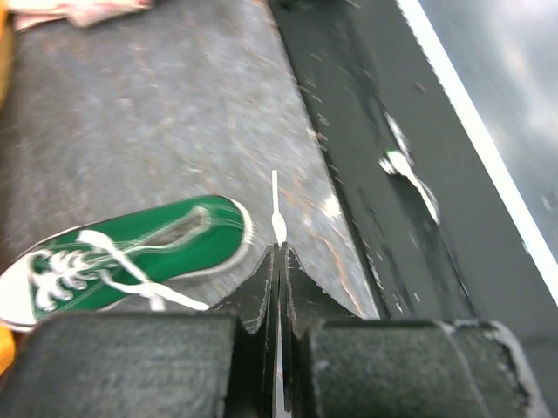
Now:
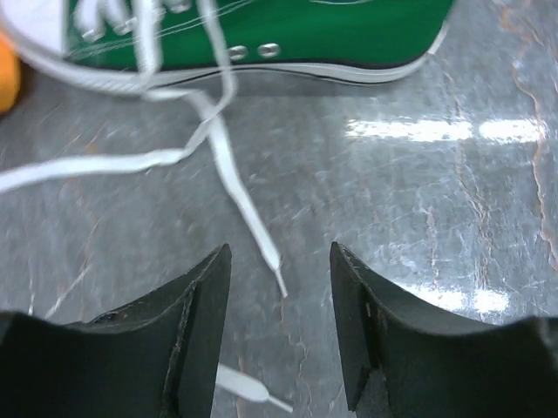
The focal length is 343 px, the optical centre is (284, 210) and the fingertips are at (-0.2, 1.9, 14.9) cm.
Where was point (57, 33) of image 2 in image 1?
[29, 313]
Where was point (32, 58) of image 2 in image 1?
[19, 329]
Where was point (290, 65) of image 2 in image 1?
[175, 277]
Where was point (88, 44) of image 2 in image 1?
[48, 312]
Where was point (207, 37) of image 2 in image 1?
[112, 288]
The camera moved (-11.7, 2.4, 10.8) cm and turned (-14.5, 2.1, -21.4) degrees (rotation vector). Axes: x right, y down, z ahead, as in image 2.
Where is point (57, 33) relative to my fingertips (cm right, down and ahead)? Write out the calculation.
Match in image 1: (29, 313)
Lens distortion: small
With the camera's turn undone = (29, 313) rotated by (14.5, -2.1, 21.4) degrees = (7, 124)
Shift in y = 124 - 33 = 91 px
Pixels from centre = 124 - 210 = -86 px
Depth = (focal length * move down - pixels from centre * move ahead) / shift = (343 * 2.4 - (-86) * 10.8) / 91 = (823.2 - (-928.8)) / 91 = 1752 / 91 = 19.3 cm
Right of the camera: about -13.0 cm
Down from the camera: about -10.2 cm
From the fingertips = (right, down, depth) - fingertips = (-13.0, -10.2, 19.3) - (-0.2, 1.9, 14.9) = (-12.8, -12.1, 4.4) cm
Between the fingers? no
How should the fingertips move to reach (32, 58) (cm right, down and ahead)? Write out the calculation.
Match in image 1: (19, 329)
Lens distortion: small
With the camera's turn undone = (19, 329) rotated by (14.5, -2.1, 21.4) degrees = (-6, 136)
Shift in y = 136 - 58 = 78 px
Pixels from centre = 136 - 210 = -74 px
Depth = (focal length * move down - pixels from centre * move ahead) / shift = (343 * 2.4 - (-74) * 10.8) / 78 = (823.2 - (-799.2)) / 78 = 1622.4 / 78 = 20.8 cm
Right of the camera: about -15.5 cm
Down from the camera: about -9.3 cm
From the fingertips = (right, down, depth) - fingertips = (-15.5, -9.3, 20.8) - (-0.2, 1.9, 14.9) = (-15.3, -11.2, 5.9) cm
Between the fingers? no
